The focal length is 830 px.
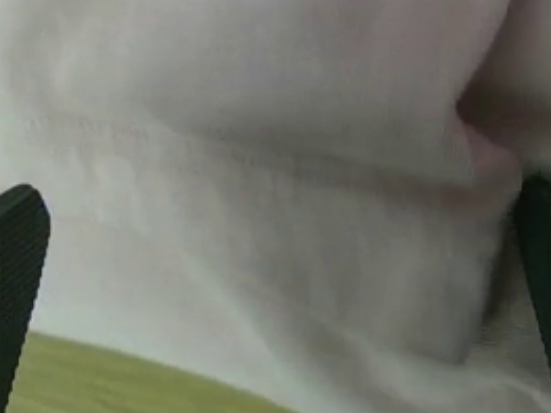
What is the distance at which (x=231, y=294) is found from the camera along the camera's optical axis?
0.19 m

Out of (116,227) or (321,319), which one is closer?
(321,319)

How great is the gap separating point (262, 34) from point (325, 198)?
1.48 inches

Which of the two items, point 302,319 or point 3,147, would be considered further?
point 3,147

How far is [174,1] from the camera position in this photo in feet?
0.52

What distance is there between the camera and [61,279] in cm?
22.8

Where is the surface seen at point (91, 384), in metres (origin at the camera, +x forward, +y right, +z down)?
(0.257, -0.055, 0.052)

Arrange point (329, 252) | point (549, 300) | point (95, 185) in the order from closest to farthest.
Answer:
point (549, 300)
point (329, 252)
point (95, 185)

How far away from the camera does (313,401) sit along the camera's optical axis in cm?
19.4

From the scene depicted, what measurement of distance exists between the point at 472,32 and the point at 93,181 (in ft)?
0.33

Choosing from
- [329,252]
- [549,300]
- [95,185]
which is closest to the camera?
[549,300]

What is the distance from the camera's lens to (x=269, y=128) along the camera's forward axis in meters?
0.16

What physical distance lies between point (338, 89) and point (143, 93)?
0.05 meters

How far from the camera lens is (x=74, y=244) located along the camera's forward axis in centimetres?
21.7

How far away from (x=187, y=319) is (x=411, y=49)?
100 millimetres

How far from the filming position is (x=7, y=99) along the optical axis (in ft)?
0.64

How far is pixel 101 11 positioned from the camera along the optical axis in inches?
6.66

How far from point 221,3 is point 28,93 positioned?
0.06m

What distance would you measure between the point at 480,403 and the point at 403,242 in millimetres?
39

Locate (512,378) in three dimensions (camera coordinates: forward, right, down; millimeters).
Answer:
(167, 47, 34)

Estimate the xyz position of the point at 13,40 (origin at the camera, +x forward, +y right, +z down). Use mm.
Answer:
(185, -59, -37)

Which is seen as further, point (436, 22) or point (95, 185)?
point (95, 185)

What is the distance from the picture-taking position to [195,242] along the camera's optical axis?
190mm
